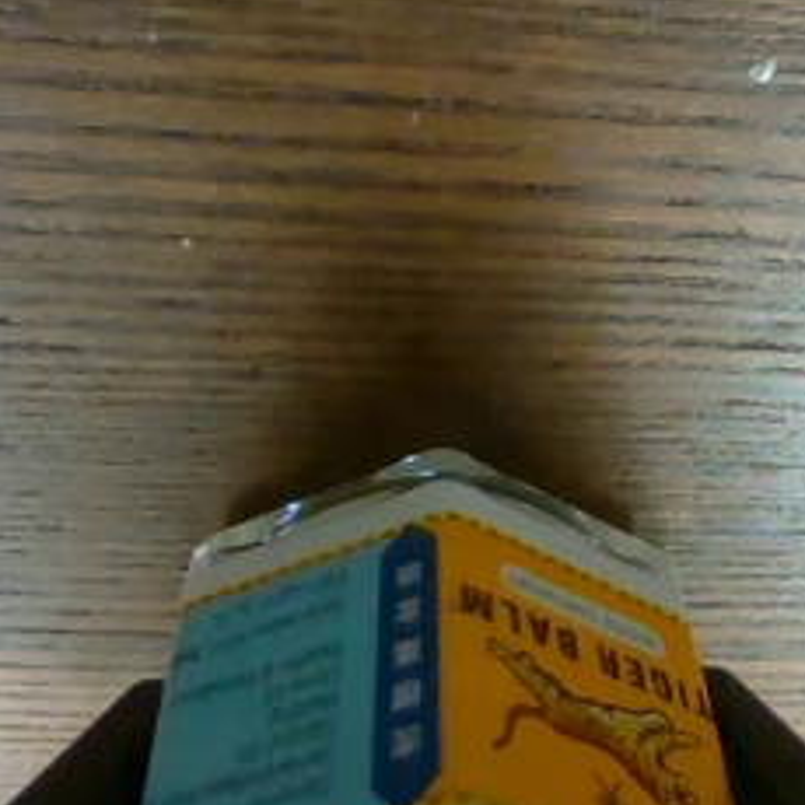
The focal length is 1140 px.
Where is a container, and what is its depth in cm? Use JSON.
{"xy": [435, 778], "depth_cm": 6.4}
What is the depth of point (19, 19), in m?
0.07
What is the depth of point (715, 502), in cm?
9.4
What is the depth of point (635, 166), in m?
0.08
